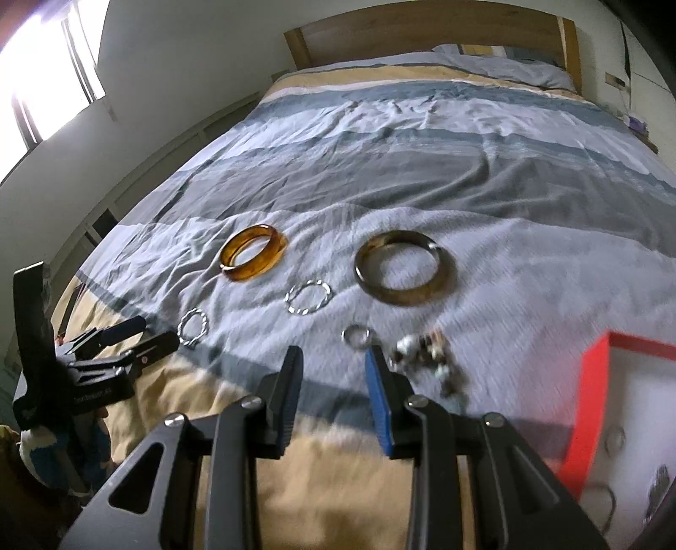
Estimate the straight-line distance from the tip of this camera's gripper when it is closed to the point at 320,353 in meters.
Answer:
0.05

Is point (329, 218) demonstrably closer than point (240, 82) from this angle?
Yes

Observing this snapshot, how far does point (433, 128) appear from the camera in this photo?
383mm

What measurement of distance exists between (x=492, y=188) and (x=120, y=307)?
20.74 inches

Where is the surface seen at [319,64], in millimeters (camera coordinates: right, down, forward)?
(-95, -1442, 1241)

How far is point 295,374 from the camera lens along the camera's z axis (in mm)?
103

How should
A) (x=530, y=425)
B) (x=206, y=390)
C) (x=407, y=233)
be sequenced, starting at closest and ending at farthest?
(x=530, y=425), (x=206, y=390), (x=407, y=233)

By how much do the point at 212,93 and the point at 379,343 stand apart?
192.6 centimetres

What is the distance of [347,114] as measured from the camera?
55.4cm

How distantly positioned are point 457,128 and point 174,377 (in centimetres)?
55.0

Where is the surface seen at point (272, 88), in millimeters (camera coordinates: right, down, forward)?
(-345, -1091, 1114)

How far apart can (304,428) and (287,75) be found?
1.63m

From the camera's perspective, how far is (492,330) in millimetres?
150

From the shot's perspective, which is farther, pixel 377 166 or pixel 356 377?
pixel 377 166

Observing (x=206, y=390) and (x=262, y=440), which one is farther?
(x=206, y=390)

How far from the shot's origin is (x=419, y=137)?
365 millimetres

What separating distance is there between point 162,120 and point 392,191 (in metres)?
1.56

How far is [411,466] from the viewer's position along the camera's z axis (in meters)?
0.11

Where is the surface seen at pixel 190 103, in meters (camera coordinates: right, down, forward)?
(-0.907, -1.145, 1.150)

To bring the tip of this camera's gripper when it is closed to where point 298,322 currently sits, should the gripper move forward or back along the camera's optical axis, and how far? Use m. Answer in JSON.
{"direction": "forward", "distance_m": 0.068}

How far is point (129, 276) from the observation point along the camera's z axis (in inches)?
13.30

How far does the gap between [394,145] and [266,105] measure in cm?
100.7

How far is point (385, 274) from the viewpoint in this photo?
0.20m

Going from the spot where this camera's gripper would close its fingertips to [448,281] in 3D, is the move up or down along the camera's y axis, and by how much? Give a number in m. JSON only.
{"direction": "up", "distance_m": 0.039}

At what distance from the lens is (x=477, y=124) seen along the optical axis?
1.224 ft

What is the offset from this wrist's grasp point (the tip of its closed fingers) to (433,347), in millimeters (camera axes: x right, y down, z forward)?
(63, 4, 26)

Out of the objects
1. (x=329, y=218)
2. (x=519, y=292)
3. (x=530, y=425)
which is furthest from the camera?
(x=329, y=218)
